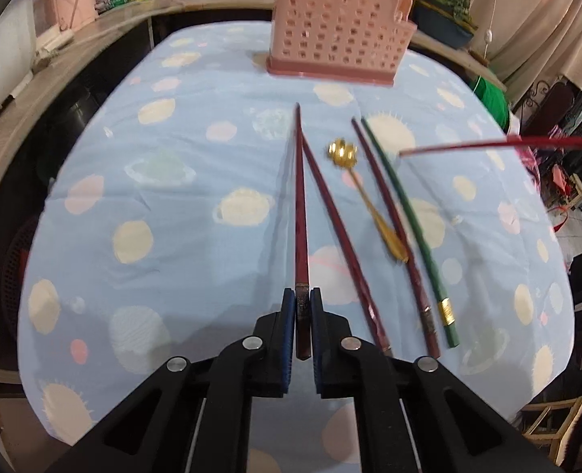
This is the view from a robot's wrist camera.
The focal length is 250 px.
Find the distance between pixel (512, 255) and the camera.
(A) 9 cm
(B) 19 cm
(C) 40 cm
B
Find the distance between pixel (376, 265) and the camera.
(A) 17 cm
(B) 9 cm
A
Find the distance between pixel (381, 315) and the camera.
(A) 25 cm
(B) 16 cm
B
Find the distance between pixel (344, 202) and the camera.
(A) 13 cm
(B) 19 cm
B
Find the distance between pixel (215, 271) and the camera.
(A) 16 cm
(B) 23 cm
A
Find the distance between pixel (268, 64) and the camera.
(A) 87 cm
(B) 27 cm
(C) 154 cm
(D) 49 cm
B
Calculate the distance from pixel (512, 255) to pixel (268, 64).
(A) 23 cm
(B) 38 cm
(C) 8 cm
(D) 14 cm
B
